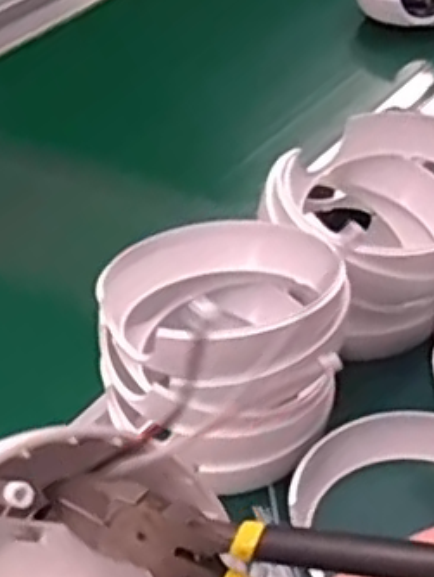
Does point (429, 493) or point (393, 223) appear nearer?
point (429, 493)

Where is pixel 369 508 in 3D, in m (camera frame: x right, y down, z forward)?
(0.076, 0.111, 0.475)

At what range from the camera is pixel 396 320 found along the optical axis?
0.523m

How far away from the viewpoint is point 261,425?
0.462 m

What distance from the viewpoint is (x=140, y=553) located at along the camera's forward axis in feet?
0.792

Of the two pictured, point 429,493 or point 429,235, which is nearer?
point 429,493

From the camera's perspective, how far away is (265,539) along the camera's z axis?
0.755 feet

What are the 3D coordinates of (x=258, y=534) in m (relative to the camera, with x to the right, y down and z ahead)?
(0.010, 0.061, 0.233)

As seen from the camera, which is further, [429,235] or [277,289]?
[429,235]

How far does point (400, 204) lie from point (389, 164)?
25 millimetres

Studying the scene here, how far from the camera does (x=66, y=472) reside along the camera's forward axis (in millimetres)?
255

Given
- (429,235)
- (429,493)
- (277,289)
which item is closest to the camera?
(429,493)

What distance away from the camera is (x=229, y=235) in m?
0.496

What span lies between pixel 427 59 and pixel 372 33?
61 millimetres

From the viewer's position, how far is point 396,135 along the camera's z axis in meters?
0.562

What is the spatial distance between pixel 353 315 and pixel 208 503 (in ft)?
0.884

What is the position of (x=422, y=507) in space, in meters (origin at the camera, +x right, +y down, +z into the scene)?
(0.104, 0.111, 0.477)

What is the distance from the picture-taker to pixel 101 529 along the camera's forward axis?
245mm

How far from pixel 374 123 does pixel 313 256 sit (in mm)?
117

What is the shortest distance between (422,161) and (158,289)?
19.1 centimetres

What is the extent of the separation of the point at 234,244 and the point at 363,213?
15.0 centimetres

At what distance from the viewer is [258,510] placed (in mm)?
469

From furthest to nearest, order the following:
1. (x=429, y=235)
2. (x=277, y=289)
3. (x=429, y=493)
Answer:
(x=429, y=235) → (x=277, y=289) → (x=429, y=493)
